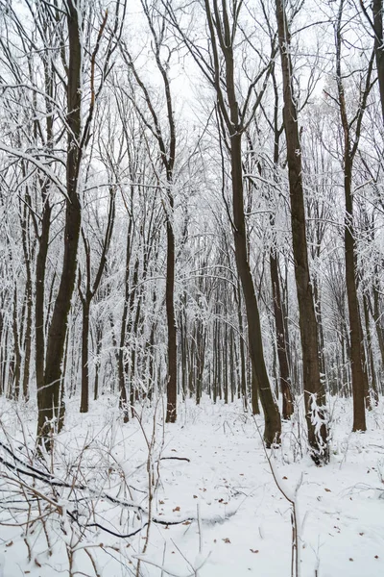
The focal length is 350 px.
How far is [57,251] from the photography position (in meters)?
13.2

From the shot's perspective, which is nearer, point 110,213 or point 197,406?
point 110,213

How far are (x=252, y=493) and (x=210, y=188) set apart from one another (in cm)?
901

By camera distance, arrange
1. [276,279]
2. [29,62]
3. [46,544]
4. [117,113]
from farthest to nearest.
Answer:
[117,113] > [276,279] > [29,62] > [46,544]

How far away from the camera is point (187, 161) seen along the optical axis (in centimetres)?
982

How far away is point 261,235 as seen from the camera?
7.75m

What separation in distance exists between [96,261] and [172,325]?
953cm

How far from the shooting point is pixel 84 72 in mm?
4641

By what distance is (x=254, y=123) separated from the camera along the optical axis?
987cm

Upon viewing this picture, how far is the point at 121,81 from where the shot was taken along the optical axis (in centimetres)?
939

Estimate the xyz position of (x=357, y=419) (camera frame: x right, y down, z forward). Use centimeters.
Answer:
(345, 273, 722)

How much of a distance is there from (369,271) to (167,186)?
5.92m

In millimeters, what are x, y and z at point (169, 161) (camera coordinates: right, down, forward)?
(-604, -3407, 9281)

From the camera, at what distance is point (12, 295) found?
1477 centimetres

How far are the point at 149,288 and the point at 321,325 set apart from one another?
25.0 ft

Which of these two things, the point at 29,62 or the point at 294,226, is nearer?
the point at 294,226

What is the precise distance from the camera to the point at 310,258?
746 cm

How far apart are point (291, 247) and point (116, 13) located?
14.4ft

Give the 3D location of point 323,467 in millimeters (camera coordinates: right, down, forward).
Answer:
(1655, 2261, 4375)

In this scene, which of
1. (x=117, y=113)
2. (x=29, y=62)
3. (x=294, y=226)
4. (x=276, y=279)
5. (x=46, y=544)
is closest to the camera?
(x=46, y=544)

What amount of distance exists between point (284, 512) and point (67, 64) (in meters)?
6.43

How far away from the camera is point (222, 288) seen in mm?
20578
